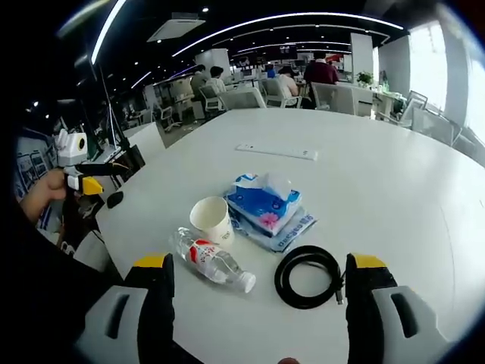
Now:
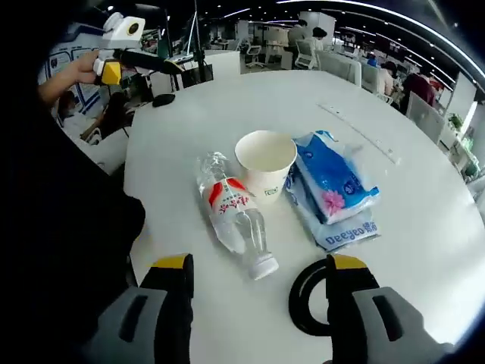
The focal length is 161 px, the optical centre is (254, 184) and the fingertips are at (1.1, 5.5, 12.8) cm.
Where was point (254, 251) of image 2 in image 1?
[235, 275]
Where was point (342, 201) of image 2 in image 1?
[275, 216]
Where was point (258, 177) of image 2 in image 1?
[213, 231]
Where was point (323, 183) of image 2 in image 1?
[257, 212]
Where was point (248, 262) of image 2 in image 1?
[235, 283]
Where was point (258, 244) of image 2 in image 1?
[235, 270]
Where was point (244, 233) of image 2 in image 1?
[223, 268]
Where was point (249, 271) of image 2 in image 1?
[238, 289]
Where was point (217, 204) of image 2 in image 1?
[198, 259]
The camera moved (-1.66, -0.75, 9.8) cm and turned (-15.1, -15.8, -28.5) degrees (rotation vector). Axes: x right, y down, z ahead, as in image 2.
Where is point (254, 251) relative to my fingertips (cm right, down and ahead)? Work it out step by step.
Match in image 1: (235, 275)
Lens distortion: too large to triangulate
Depth ≈ 18.3 cm
Right of the camera ≈ 0.0 cm
Down from the camera ≈ 8.1 cm
From the fingertips = (right, down, depth) - fingertips = (0.0, 8.1, 18.3) - (1.1, 5.5, 12.8) = (-1.1, 2.6, 5.5) cm
Between the fingers? no
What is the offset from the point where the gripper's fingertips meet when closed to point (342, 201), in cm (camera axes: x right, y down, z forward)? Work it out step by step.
Match in image 1: (275, 216)
Lens distortion: too large to triangulate
Depth ≈ 19.5 cm
Right of the camera ≈ 11.9 cm
Down from the camera ≈ 2.3 cm
From the fingertips = (right, down, depth) - fingertips = (11.9, 2.3, 19.5) - (1.1, 5.5, 12.8) = (10.8, -3.2, 6.7) cm
Between the fingers? no
